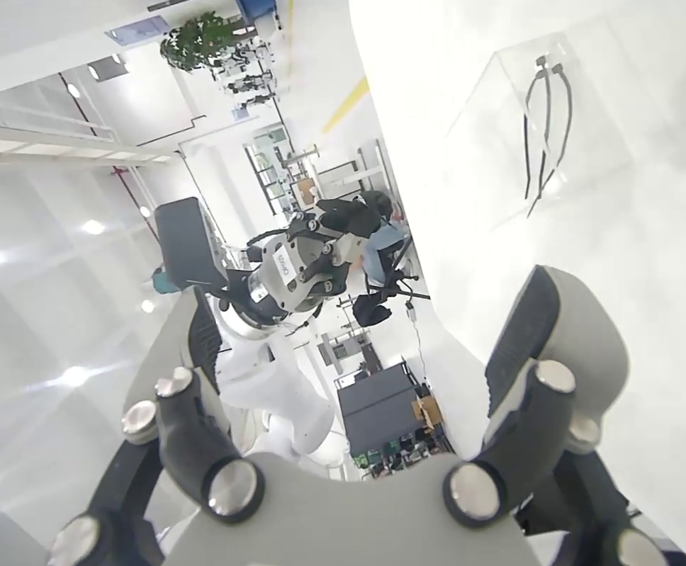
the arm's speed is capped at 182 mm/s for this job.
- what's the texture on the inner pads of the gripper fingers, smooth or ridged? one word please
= ridged
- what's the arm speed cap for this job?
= the arm speed is capped at 182 mm/s.
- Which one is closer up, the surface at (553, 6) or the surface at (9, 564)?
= surface at (553, 6)
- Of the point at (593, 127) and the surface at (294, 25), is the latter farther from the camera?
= yes
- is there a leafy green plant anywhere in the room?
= yes, near the top
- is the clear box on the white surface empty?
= no, there are dark cables in it.
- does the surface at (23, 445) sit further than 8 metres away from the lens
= no
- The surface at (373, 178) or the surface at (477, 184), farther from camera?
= surface at (373, 178)
